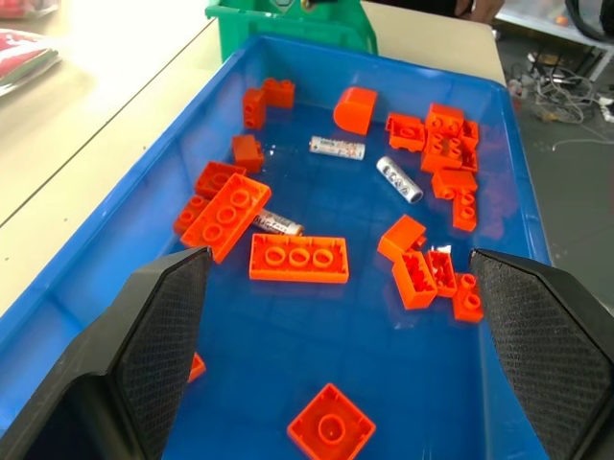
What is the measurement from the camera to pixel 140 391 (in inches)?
2.42

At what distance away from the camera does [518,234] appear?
0.215 m

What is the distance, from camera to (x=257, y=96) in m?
0.312

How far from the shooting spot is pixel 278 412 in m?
0.182

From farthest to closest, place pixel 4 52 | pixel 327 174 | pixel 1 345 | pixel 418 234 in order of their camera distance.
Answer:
pixel 4 52, pixel 327 174, pixel 418 234, pixel 1 345

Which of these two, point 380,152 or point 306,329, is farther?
point 380,152

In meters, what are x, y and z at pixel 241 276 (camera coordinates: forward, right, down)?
(0.230, -0.040, 0.027)

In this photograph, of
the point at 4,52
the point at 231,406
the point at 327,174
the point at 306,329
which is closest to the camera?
the point at 231,406

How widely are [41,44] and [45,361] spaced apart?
0.356 m

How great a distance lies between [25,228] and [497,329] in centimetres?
27.6

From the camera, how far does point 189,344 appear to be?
0.272ft

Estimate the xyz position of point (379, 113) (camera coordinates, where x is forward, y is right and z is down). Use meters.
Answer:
(0.350, 0.066, -0.110)

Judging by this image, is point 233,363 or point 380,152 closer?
point 233,363

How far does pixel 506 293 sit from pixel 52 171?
0.313 m

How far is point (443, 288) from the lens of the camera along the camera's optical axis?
227mm

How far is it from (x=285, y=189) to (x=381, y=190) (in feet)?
0.244

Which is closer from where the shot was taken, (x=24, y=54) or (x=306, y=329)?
(x=306, y=329)

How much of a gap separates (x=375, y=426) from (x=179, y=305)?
0.475 feet

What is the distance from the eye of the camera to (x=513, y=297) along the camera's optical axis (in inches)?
3.20

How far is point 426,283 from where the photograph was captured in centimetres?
22.2

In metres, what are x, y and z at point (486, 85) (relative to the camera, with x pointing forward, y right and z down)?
(0.324, 0.155, -0.127)

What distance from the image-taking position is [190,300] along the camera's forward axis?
0.085m

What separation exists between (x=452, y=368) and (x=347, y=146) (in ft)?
0.596
